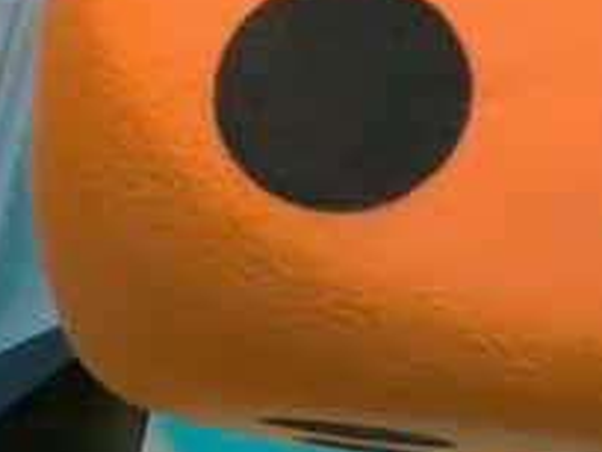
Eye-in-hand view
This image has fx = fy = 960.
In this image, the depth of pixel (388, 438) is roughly 74 millimetres.
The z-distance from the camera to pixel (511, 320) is 60 millimetres.
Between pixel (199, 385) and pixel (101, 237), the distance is 12 millimetres.
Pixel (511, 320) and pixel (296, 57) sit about 22 millimetres from each other.
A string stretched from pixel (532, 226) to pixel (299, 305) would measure 16 millimetres.
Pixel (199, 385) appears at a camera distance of 69 millimetres.
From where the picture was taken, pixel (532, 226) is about 60 millimetres away.
